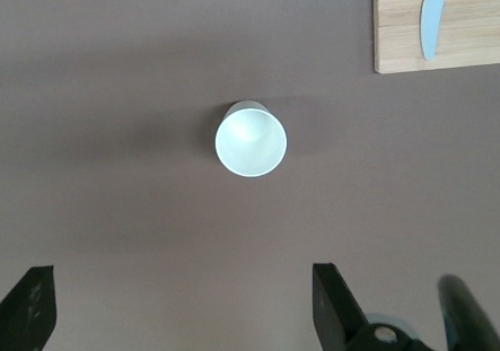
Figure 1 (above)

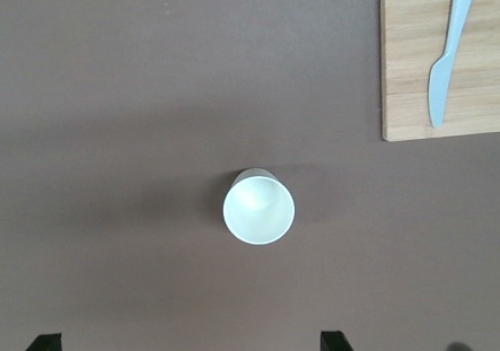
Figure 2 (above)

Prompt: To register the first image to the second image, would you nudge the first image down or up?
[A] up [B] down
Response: B

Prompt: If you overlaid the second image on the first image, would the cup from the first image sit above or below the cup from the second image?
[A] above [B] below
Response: A

